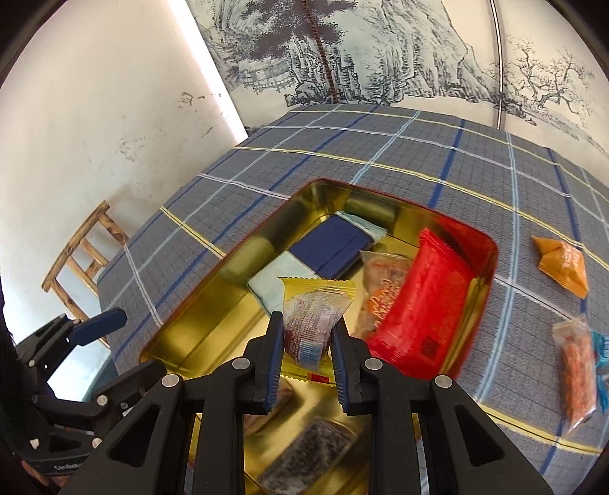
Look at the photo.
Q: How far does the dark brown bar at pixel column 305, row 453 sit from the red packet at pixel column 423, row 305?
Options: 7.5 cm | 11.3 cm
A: 11.3 cm
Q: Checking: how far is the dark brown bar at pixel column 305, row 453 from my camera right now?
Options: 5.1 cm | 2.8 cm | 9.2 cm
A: 9.2 cm
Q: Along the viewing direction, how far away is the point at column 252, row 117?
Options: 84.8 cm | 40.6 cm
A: 84.8 cm
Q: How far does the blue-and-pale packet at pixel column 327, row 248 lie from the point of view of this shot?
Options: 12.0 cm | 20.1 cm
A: 20.1 cm
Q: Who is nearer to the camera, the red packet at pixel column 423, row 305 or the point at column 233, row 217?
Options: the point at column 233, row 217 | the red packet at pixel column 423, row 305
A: the red packet at pixel column 423, row 305
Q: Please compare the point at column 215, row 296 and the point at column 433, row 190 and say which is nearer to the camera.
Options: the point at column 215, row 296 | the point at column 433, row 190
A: the point at column 215, row 296
